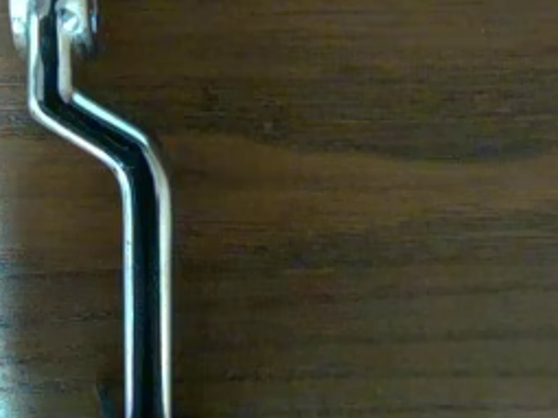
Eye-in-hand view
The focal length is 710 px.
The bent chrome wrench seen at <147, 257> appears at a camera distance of 86 millimetres.
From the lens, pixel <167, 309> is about 88 millimetres away.
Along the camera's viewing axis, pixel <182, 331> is 90 millimetres out.
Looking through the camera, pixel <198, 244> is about 88 millimetres away.
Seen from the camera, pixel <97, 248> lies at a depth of 86 millimetres.
